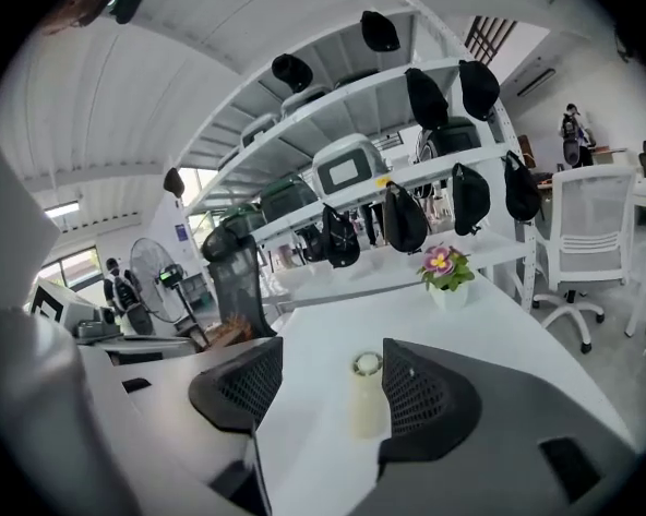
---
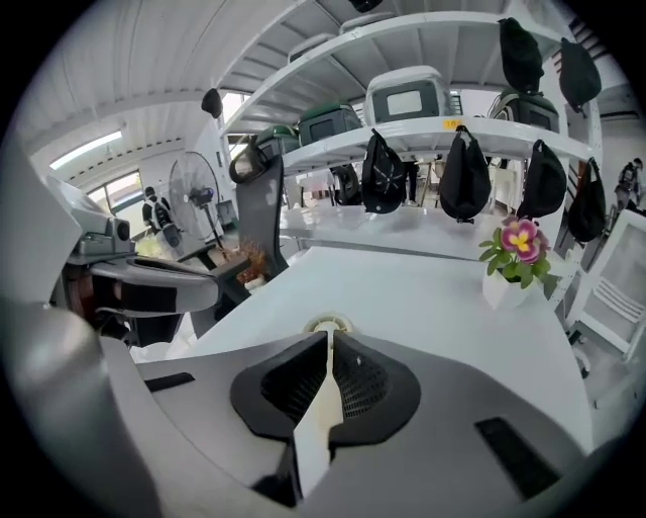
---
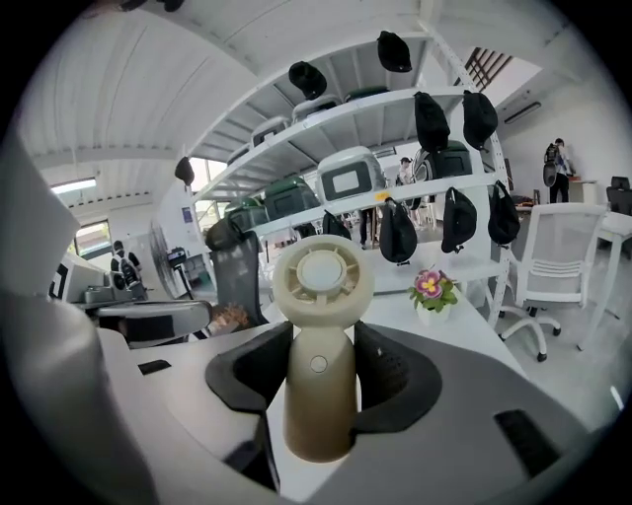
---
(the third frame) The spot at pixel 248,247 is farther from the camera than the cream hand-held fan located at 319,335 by 62.1 cm.
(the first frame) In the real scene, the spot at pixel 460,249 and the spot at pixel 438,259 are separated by 54.8 cm, point to point.
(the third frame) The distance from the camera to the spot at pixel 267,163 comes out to 90.4 cm.
